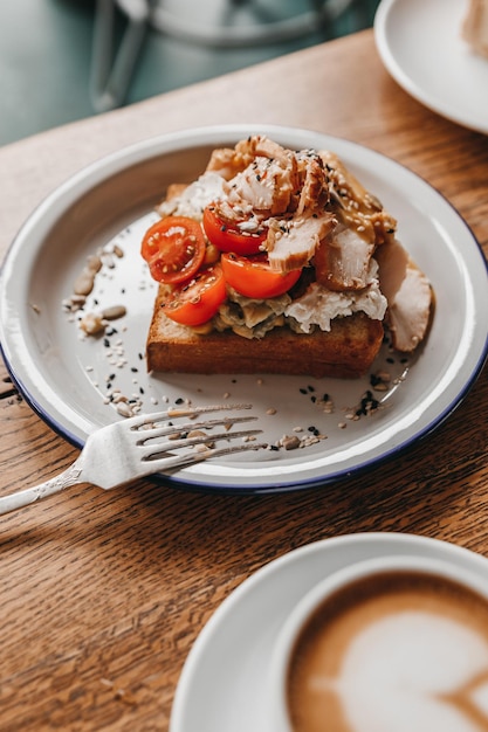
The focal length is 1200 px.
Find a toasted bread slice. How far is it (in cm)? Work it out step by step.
Pixel: (266, 350)
Edge pixels: (146, 347), (378, 350)
Size in pixels = sqrt((378 - 146)^2 + (350 - 347)^2) = 232 px
Real size: about 10.6 cm
Depth = focal length * real size / size in pixels = 1200 * 10.6 / 232 = 54.8 cm
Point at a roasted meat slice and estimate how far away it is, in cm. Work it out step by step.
Pixel: (404, 296)
Edge pixels: (393, 241), (413, 350)
Size in pixels = sqrt((413 - 393)^2 + (350 - 241)^2) = 111 px
Real size: about 5.1 cm
Depth = focal length * real size / size in pixels = 1200 * 5.1 / 111 = 55.1 cm
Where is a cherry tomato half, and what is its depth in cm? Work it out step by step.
Pixel: (256, 276)
Edge pixels: (222, 267), (291, 285)
Size in pixels = sqrt((291 - 222)^2 + (285 - 267)^2) = 71 px
Real size: about 3.1 cm
Depth = focal length * real size / size in pixels = 1200 * 3.1 / 71 = 52.4 cm
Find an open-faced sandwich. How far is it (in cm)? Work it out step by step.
Pixel: (277, 269)
Edge pixels: (142, 253), (430, 288)
Size in pixels = sqrt((430 - 142)^2 + (288 - 253)^2) = 290 px
Real size: about 13.2 cm
Depth = focal length * real size / size in pixels = 1200 * 13.2 / 290 = 54.6 cm
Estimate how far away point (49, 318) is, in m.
0.56
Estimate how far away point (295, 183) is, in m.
0.54
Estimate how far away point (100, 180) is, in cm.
59.9
